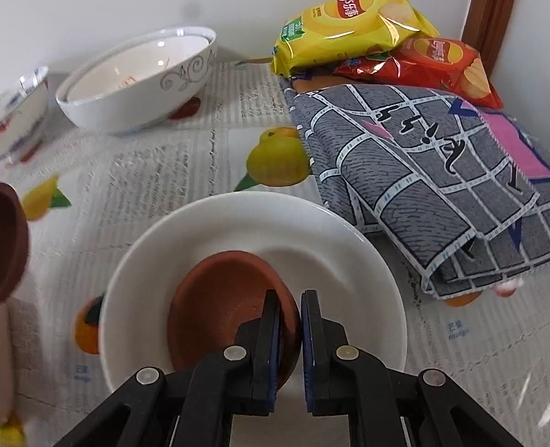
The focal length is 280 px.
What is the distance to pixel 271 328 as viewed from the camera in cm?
9.0

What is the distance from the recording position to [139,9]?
0.275m

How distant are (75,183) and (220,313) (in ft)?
0.688

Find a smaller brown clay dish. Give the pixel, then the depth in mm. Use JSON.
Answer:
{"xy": [221, 304], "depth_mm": 128}

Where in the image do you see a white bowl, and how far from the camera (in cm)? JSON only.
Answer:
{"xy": [176, 235], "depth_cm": 12.3}

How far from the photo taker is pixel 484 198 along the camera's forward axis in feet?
0.543

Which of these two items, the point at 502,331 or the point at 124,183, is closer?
the point at 502,331

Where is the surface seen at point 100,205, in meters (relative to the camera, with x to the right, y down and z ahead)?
(-0.150, -0.016, 0.208)

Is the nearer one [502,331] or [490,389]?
[490,389]

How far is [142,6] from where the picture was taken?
27.3cm

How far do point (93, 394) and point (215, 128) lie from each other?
0.787 feet

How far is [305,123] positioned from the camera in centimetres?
20.9

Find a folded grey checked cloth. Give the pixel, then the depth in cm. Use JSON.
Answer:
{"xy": [431, 186], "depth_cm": 12.7}

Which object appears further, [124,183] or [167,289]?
[124,183]

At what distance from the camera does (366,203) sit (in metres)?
0.145

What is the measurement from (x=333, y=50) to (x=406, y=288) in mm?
243

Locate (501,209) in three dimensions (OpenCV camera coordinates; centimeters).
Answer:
(16.6, -1.1, 15.8)

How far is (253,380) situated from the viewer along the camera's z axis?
0.069 metres

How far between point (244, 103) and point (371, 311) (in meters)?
0.251

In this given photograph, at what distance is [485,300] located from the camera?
0.491 feet
